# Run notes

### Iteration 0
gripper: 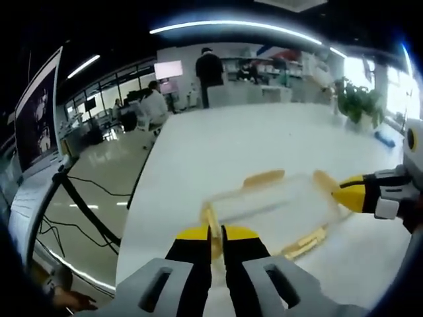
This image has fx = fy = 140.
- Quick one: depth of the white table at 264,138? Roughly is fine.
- Maybe 0.5 m.
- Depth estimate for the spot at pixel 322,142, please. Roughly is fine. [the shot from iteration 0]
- It's about 0.4 m away.
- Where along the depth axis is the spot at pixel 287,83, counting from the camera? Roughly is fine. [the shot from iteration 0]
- Roughly 3.3 m.

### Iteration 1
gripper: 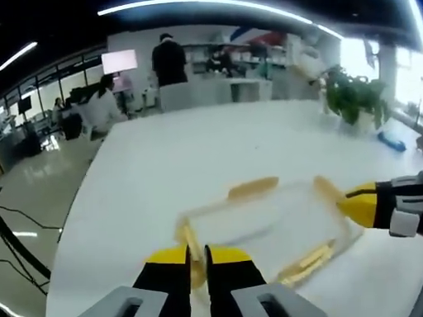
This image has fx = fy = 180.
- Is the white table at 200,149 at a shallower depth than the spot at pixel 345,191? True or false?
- False
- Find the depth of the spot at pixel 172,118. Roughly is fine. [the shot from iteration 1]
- Maybe 0.9 m.
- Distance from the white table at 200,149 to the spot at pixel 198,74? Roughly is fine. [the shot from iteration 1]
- Around 3.7 m.
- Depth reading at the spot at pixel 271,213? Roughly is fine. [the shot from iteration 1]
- Roughly 0.3 m.
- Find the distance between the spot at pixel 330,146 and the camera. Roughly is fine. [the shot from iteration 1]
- It's about 0.5 m away.
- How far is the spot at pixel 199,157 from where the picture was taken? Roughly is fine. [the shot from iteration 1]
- It's 0.5 m away.
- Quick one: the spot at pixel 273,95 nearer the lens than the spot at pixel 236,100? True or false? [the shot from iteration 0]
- False
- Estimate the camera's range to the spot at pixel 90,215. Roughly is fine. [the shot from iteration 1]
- Its depth is about 0.3 m.
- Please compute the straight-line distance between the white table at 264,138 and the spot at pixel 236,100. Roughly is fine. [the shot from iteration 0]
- About 0.6 m apart.
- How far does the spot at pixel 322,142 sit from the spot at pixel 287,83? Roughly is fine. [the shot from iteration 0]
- My estimate is 4.0 m.
